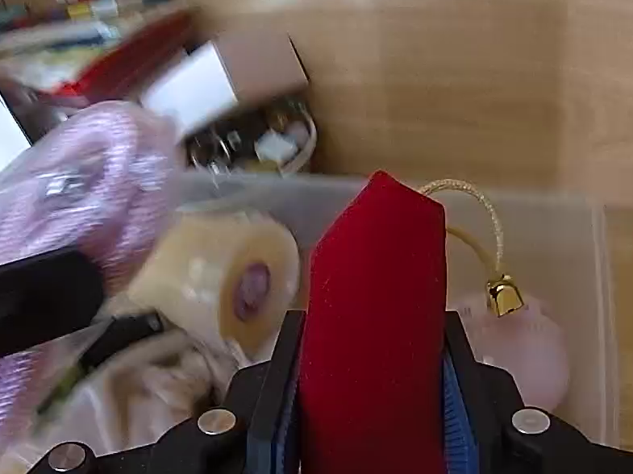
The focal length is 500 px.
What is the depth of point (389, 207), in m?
0.109
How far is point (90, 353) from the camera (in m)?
0.173
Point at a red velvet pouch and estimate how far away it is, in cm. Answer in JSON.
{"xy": [374, 355], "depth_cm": 9.5}
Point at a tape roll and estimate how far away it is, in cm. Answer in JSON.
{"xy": [221, 271], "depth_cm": 19.2}
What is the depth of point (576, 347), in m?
0.162
